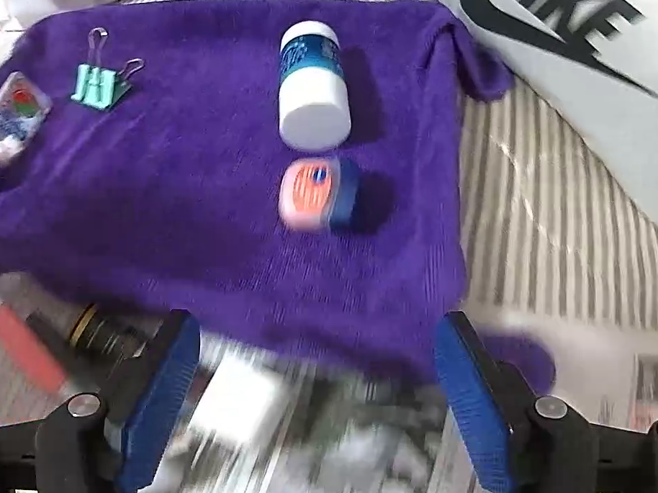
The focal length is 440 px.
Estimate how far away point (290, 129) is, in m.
0.219
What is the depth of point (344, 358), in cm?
15.5
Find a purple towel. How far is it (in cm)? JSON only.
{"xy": [193, 189], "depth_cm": 22.5}
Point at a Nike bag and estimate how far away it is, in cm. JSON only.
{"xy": [631, 2], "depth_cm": 15.3}
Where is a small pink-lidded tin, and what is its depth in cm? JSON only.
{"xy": [315, 193], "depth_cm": 19.5}
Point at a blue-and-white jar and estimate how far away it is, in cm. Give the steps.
Position in the image: (312, 82)
Edges: (278, 87), (346, 87)
Size in pixels = 346 - 278 = 68 px
Actual size ≈ 3.5 cm
Depth = focal length * actual size / size in pixels = 440 * 3.5 / 68 = 22.6 cm
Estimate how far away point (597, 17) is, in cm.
17.2
